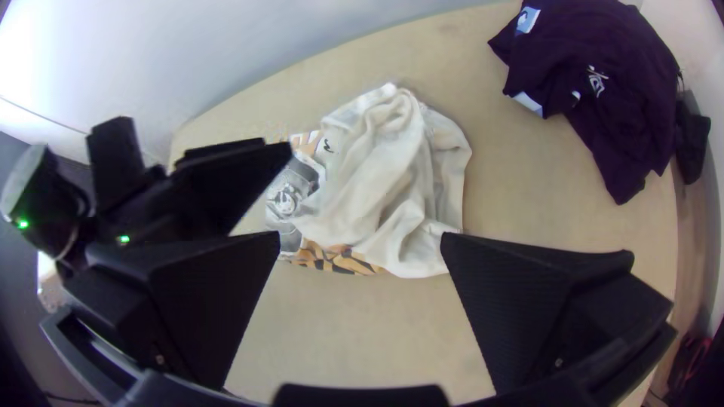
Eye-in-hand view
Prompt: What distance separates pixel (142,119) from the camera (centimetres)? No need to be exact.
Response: In camera coordinates, pixel (142,119) has a depth of 63 centimetres.

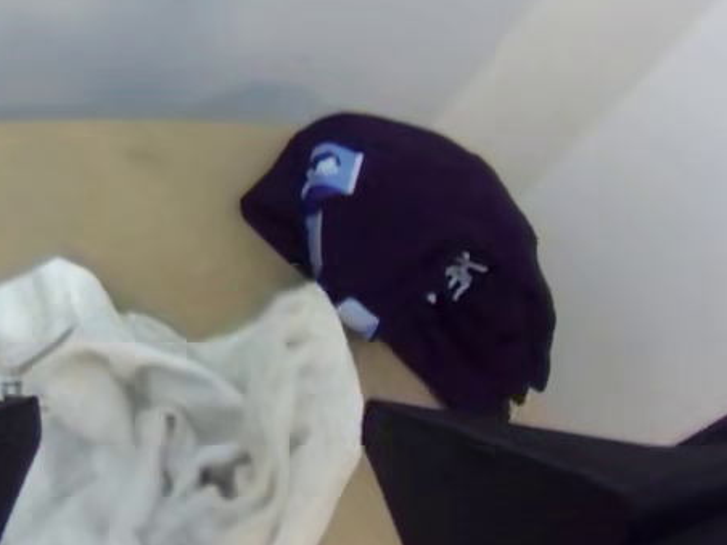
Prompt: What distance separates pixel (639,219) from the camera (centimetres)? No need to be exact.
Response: In camera coordinates, pixel (639,219) has a depth of 145 centimetres.

